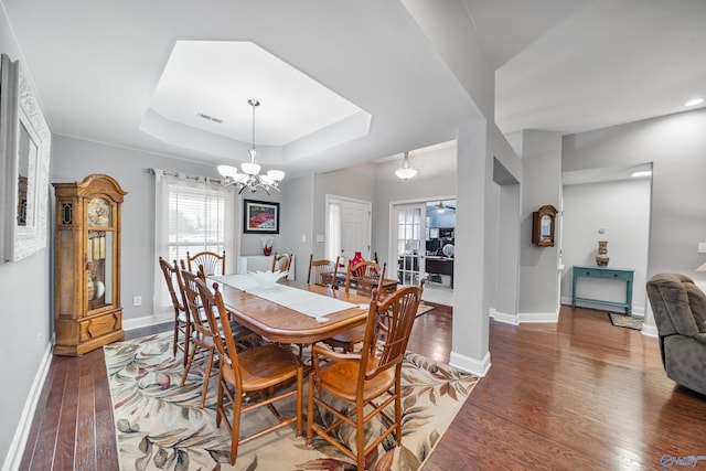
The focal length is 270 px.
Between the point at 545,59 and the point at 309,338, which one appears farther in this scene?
the point at 545,59

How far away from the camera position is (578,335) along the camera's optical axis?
142 inches

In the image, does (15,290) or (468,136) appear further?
(468,136)

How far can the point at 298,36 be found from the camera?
156cm

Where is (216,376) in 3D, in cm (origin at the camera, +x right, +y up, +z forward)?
(-121, -126, 240)

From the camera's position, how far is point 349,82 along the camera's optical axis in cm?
202

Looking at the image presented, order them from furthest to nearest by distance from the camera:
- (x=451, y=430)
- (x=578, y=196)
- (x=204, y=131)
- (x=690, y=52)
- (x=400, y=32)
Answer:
(x=578, y=196)
(x=204, y=131)
(x=690, y=52)
(x=451, y=430)
(x=400, y=32)

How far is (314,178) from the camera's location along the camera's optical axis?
194 inches

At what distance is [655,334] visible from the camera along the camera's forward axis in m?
3.54

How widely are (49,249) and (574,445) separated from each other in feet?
16.0

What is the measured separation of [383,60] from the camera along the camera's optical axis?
68.2 inches

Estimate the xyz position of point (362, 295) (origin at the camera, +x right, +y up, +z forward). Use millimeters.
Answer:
(100, -632, 2855)

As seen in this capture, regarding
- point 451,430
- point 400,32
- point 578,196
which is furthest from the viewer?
point 578,196

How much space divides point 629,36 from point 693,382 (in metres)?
2.86

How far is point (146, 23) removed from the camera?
151cm

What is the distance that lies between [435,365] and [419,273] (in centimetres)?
316

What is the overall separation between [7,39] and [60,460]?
2312 mm

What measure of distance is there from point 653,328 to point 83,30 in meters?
6.36

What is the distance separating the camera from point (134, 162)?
360cm

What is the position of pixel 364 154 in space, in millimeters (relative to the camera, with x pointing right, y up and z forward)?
(163, 1132, 3783)

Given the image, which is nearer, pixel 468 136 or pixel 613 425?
pixel 613 425

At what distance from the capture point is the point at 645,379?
8.14ft

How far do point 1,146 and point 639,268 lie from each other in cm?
734
